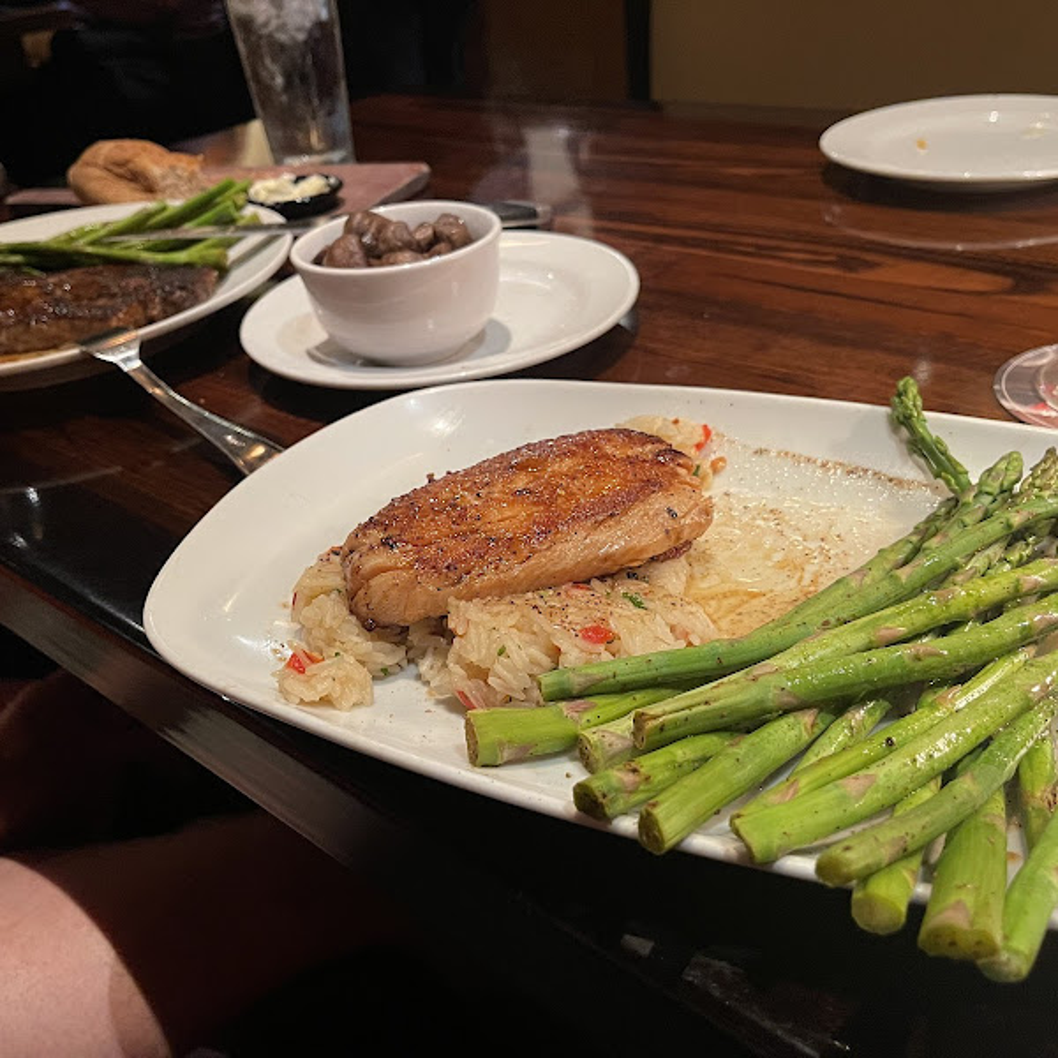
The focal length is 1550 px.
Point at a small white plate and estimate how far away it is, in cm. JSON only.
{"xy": [512, 341], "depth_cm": 70.1}
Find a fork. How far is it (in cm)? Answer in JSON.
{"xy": [177, 404], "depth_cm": 65.5}
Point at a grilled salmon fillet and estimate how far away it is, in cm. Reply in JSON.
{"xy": [524, 524], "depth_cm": 51.6}
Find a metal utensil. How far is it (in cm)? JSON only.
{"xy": [304, 226], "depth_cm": 80.7}
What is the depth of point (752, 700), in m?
0.441
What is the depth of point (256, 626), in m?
0.519
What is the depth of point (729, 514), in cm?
55.3
